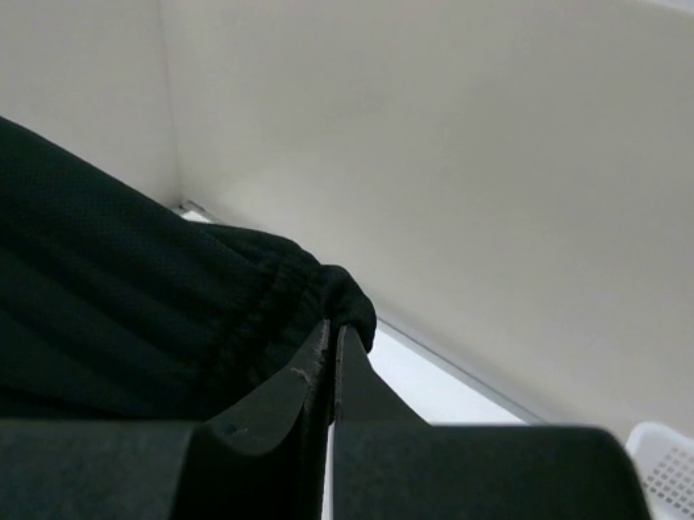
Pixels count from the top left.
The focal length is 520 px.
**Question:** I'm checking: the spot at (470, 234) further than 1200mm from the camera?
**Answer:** no

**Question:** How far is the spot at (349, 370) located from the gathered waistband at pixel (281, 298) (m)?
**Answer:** ~0.066m

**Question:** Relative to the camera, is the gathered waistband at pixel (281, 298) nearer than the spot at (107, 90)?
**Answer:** yes

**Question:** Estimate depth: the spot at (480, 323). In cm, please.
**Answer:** ~74.2cm

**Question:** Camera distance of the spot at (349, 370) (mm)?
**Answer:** ~105mm

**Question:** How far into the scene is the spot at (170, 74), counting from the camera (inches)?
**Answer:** ~36.2in

